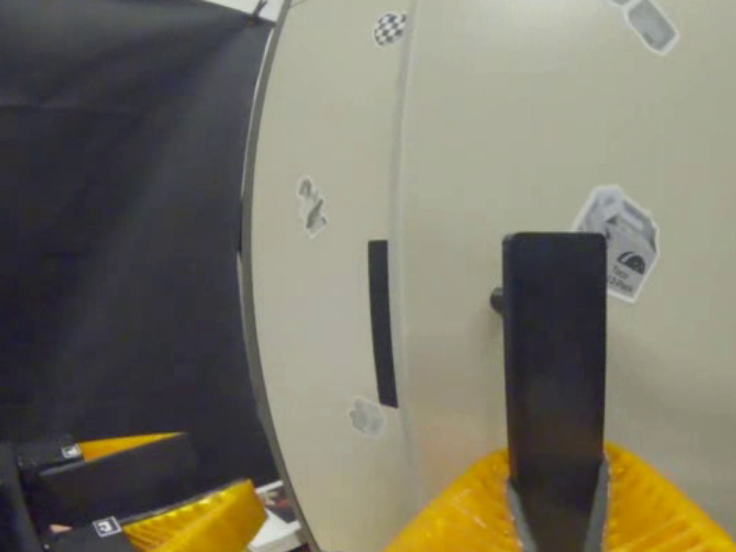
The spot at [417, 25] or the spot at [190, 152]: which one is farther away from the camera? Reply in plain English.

The spot at [190, 152] is farther.

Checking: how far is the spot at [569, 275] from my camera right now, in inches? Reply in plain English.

The depth is 3.8 inches.

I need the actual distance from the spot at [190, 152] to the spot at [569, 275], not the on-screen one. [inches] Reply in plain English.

About 27.1 inches apart.

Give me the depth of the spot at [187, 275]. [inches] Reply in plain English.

Roughly 26.9 inches from the viewpoint.

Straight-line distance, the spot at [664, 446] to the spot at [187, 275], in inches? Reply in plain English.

27.3 inches or so.

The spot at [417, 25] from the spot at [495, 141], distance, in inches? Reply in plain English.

2.7 inches or so.

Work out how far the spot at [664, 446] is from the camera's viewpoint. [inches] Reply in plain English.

I'd estimate 4.6 inches.

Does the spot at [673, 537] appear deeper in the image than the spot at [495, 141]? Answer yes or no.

No

